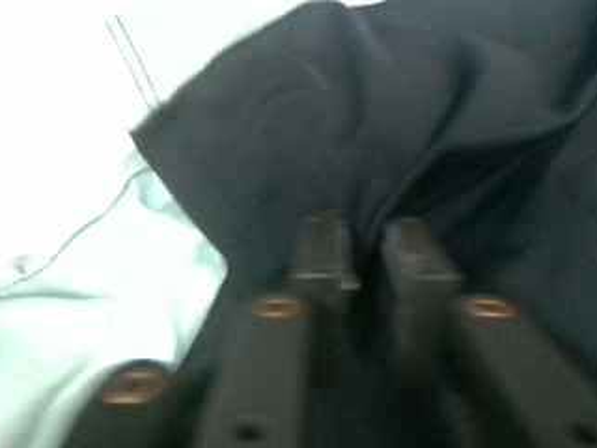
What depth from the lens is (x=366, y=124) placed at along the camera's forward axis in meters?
0.128

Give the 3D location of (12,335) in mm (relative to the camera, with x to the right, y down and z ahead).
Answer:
(-108, 42, 156)

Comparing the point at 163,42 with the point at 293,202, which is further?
the point at 163,42

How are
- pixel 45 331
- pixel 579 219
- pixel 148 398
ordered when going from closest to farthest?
pixel 148 398 → pixel 579 219 → pixel 45 331

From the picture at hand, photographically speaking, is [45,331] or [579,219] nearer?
[579,219]

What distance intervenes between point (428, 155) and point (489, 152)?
1.9 cm

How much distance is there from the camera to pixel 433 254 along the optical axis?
0.083m

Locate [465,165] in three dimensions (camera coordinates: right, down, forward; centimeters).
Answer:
(5.1, -1.8, 12.0)

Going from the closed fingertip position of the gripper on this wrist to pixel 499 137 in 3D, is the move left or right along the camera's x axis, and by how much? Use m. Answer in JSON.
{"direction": "right", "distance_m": 0.045}

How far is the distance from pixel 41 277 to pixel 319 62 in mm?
135

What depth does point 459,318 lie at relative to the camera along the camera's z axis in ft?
0.222

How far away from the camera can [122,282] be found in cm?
14.9

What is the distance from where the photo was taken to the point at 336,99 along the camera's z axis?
13.3 centimetres

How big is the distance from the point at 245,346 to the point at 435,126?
9.2 centimetres

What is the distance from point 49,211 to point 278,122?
0.361 feet

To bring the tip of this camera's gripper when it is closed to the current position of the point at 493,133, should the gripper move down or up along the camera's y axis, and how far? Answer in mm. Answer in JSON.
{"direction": "up", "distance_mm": 36}

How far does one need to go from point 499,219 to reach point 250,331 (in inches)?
3.57

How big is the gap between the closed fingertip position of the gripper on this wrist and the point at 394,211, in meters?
0.019

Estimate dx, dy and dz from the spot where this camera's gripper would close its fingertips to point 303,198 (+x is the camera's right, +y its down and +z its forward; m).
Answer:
(-0.013, -0.016, 0.012)

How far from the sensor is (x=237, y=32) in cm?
19.0

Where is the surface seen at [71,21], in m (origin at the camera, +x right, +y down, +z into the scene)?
(-0.119, -0.107, 0.218)

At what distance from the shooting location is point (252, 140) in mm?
131

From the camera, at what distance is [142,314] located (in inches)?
5.45

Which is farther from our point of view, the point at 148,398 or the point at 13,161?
the point at 13,161

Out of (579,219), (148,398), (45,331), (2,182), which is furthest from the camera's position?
(2,182)

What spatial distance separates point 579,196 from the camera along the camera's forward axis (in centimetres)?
11.7

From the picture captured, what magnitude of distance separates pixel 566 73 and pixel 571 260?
6.4 centimetres
